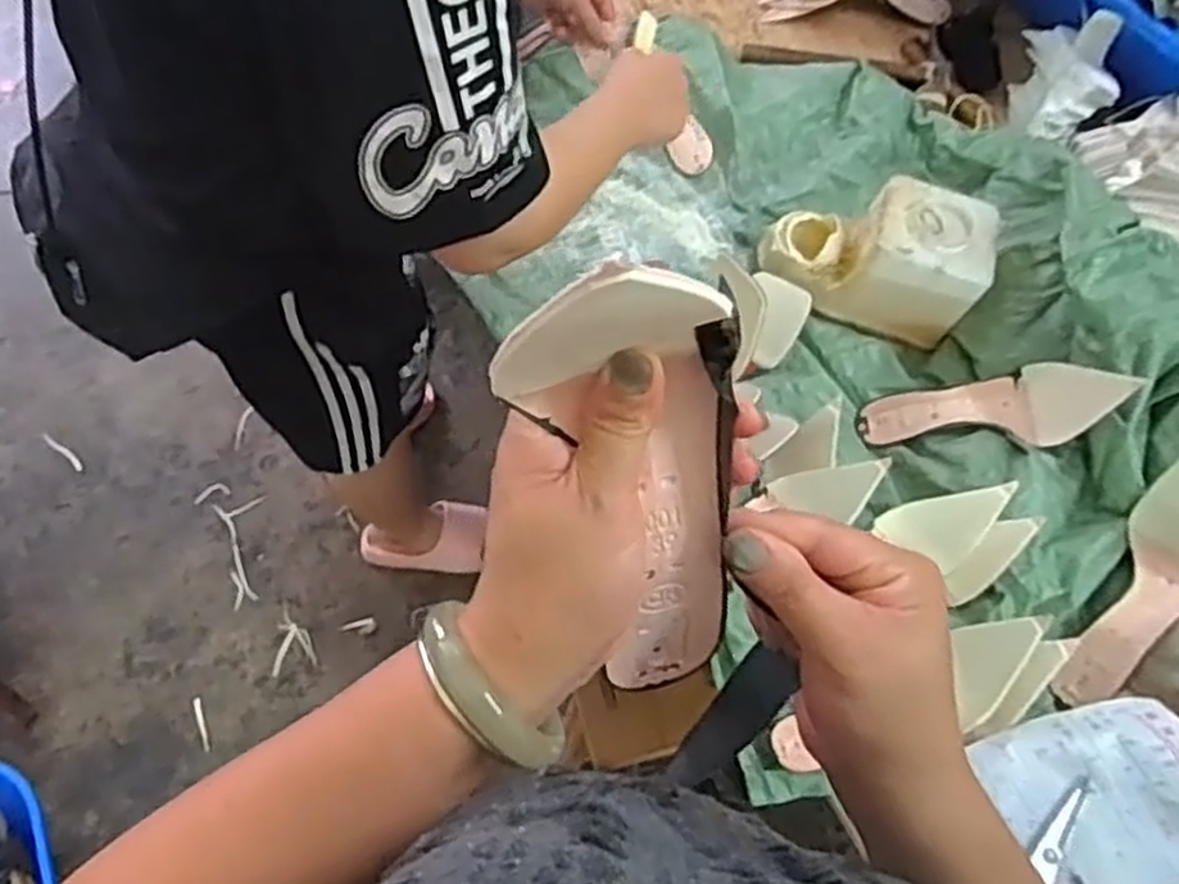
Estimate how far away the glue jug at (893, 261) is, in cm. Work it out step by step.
Opposite edges: (758, 261), (997, 261)
Actual size ≈ 24.1 cm
Size in the image = 997 - 758 = 239 px
Focal length ≈ 920 px
Distance from the camera = focal length × actual size / size in the image = 920 × 24.1 / 239 = 92.8 cm
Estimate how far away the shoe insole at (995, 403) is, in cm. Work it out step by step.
Opposite edges: (863, 407), (1121, 405)
Actual size ≈ 23.9 cm
Size in the image = √((1121 - 863)² + (407 - 405)²) = 258 px
Distance from the camera = focal length × actual size / size in the image = 920 × 23.9 / 258 = 85.2 cm
